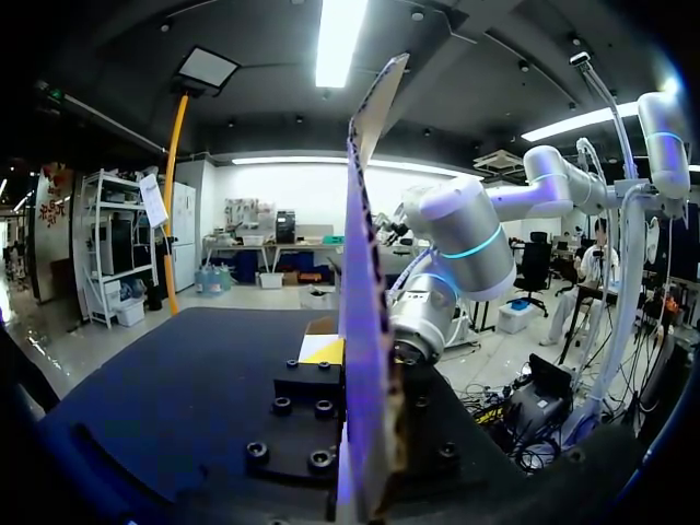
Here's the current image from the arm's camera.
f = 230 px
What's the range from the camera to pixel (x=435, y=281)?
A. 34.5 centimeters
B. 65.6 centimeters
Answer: A. 34.5 centimeters
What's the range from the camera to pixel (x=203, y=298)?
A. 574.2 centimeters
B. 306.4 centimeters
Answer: B. 306.4 centimeters
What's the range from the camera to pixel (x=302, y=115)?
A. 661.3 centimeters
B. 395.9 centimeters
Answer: B. 395.9 centimeters
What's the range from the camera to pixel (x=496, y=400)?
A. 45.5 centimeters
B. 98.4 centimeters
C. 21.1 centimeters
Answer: B. 98.4 centimeters
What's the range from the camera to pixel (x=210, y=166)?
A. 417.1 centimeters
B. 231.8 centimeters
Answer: A. 417.1 centimeters
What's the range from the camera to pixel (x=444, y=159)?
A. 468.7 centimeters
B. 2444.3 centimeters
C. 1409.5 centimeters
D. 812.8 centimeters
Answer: A. 468.7 centimeters
